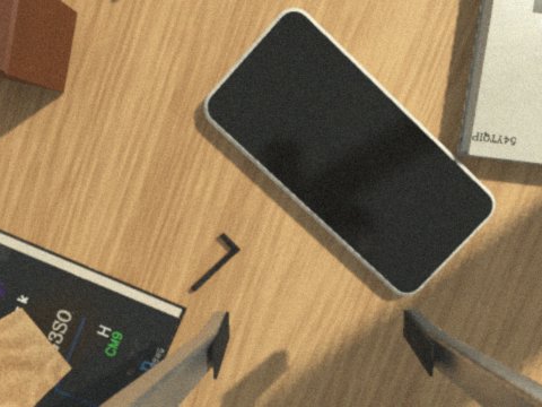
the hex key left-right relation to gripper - left
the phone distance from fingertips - 0.083 m
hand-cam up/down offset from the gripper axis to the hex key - 0.010 m up
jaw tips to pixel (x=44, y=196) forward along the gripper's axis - 0.053 m
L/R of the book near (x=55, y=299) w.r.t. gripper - left
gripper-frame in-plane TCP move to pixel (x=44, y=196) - 0.134 m left / 0.045 m up
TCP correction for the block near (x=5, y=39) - 0.120 m left / 0.110 m up
